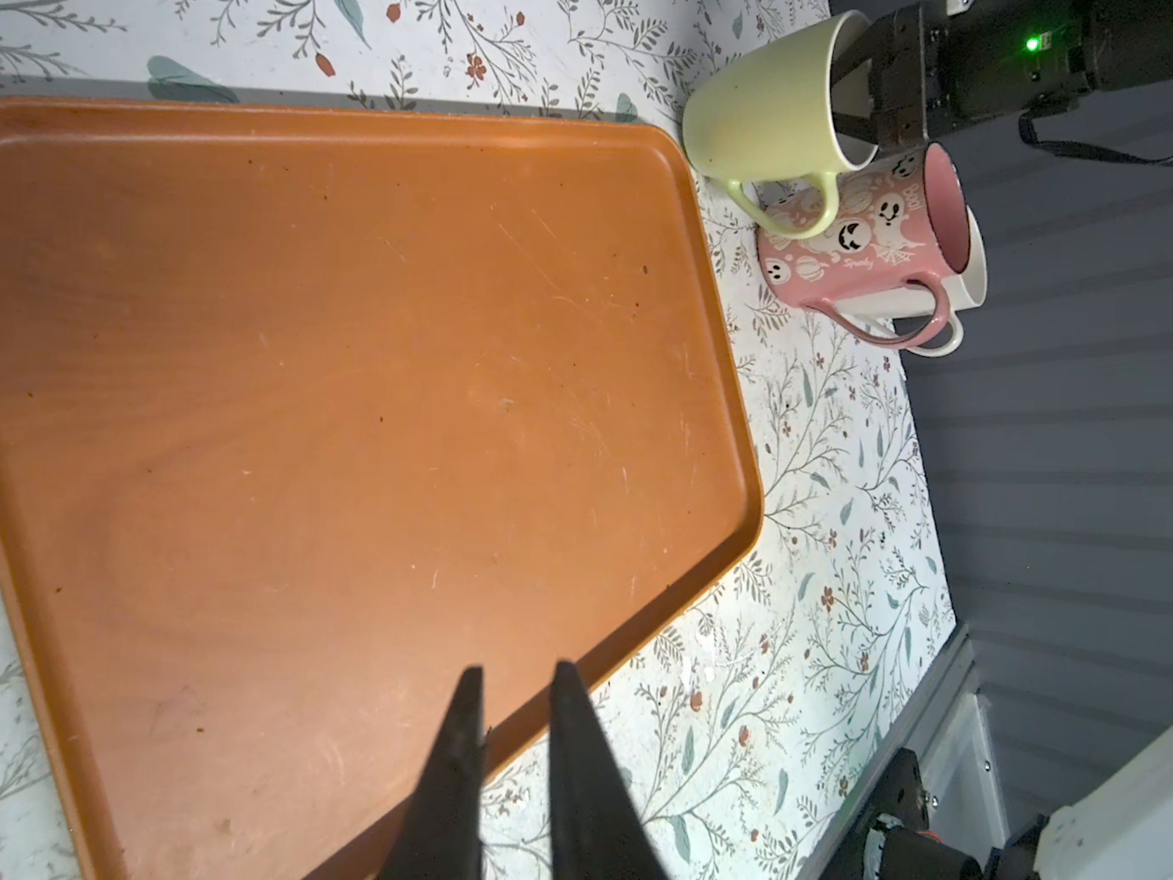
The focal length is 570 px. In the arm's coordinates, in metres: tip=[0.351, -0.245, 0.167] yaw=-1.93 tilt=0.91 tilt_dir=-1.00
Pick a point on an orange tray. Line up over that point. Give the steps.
Orange tray: pixel (338, 360)
Spot straight below the gripper: (273, 592)
Offset right in the image: about 0.017 m
Offset up in the image: about 0.082 m
Image right, in the arm's axes = (cos(yaw), sin(yaw)) = (cos(-1.93), sin(-1.93)) = (-0.352, -0.936)
Image up, in the arm's axes = (-sin(yaw), cos(yaw)) = (0.936, -0.352)
Move = offset right * image right + offset up * image up = 0.017 * (-0.352, -0.936) + 0.082 * (0.936, -0.352) = (0.071, -0.045) m
New position = tip + move = (0.351, -0.245) + (0.071, -0.045) = (0.422, -0.290) m
Length of the move = sqrt(0.071^2 + (-0.045)^2) = 0.084 m
Lined up before moving (within 0.02 m)? 0.084 >= 0.02, so no
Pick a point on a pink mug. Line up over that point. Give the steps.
Pink mug: pixel (893, 240)
Spot straight below the gripper: (273, 592)
Offset right in the image: about 0.347 m
Offset up in the image: about 0.188 m
Image right, in the arm's axes = (cos(yaw), sin(yaw)) = (cos(-1.93), sin(-1.93)) = (-0.352, -0.936)
Image up, in the arm's axes = (-sin(yaw), cos(yaw)) = (0.936, -0.352)
Move = offset right * image right + offset up * image up = 0.347 * (-0.352, -0.936) + 0.188 * (0.936, -0.352) = (0.054, -0.391) m
New position = tip + move = (0.351, -0.245) + (0.054, -0.391) = (0.405, -0.636) m
Length of the move = sqrt(0.054^2 + (-0.391)^2) = 0.395 m
Lined up before moving (within 0.02 m)? 0.395 >= 0.02, so no
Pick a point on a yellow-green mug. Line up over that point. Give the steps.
Yellow-green mug: pixel (757, 120)
Spot straight below the gripper: (273, 592)
Offset right in the image: about 0.247 m
Offset up in the image: about 0.247 m
Image right, in the arm's axes = (cos(yaw), sin(yaw)) = (cos(-1.93), sin(-1.93)) = (-0.352, -0.936)
Image up, in the arm's axes = (-sin(yaw), cos(yaw)) = (0.936, -0.352)
Move = offset right * image right + offset up * image up = 0.247 * (-0.352, -0.936) + 0.247 * (0.936, -0.352) = (0.144, -0.318) m
New position = tip + move = (0.351, -0.245) + (0.144, -0.318) = (0.495, -0.563) m
Length of the move = sqrt(0.144^2 + (-0.318)^2) = 0.349 m
Lined up before moving (within 0.02 m)? 0.349 >= 0.02, so no
